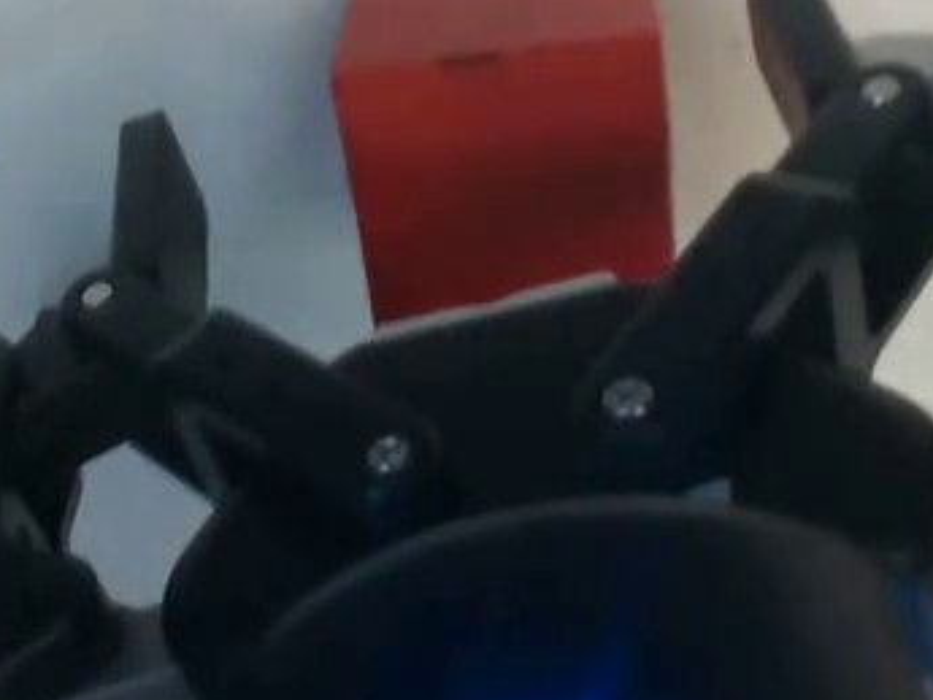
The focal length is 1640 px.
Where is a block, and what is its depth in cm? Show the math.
Location: (507, 109)
Edges: (342, 145), (665, 93)
Apparent size = √((665 − 342)² + (145 − 93)²) = 327 px
True size ≈ 4.8 cm
Depth = focal length × true size ÷ apparent size = 1640 × 4.8 ÷ 327 = 24.1 cm
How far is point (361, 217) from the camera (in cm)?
25.9
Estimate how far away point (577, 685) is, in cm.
10.9
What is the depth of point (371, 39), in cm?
25.4
